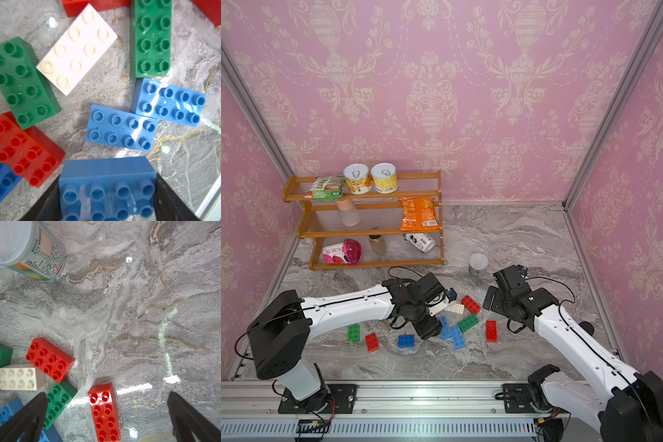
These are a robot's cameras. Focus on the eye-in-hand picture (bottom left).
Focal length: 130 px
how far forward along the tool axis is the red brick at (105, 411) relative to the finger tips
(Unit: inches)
approximately 1.4 in

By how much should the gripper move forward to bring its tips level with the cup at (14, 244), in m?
approximately 0.080 m

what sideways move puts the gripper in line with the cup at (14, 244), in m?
left by 0.091 m

